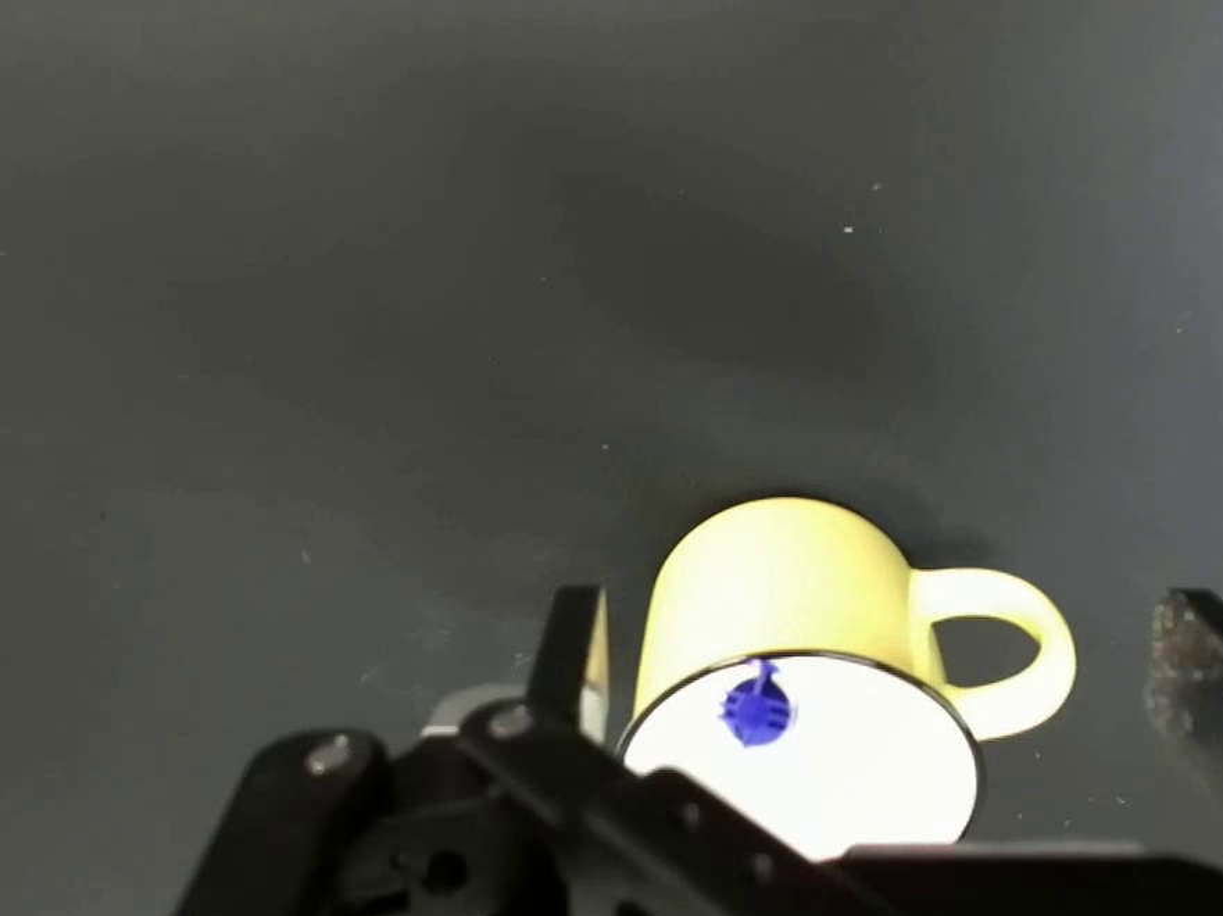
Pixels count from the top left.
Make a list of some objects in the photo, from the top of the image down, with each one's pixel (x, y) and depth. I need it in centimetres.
- yellow mug: [790, 662]; 24.6 cm
- blue plastic object: [755, 711]; 24.2 cm

